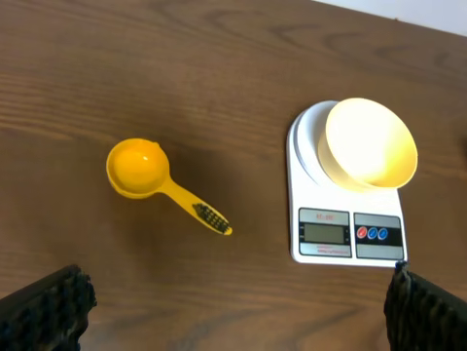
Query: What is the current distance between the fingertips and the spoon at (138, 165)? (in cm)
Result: 29.1 centimeters from the fingertips.
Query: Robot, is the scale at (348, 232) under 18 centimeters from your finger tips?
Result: No
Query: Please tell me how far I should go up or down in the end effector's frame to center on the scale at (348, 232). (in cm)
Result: Move the gripper 15.5 centimeters down.
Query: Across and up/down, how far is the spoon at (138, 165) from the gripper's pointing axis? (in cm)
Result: Move the gripper 11.7 centimeters left and 7.5 centimeters down.
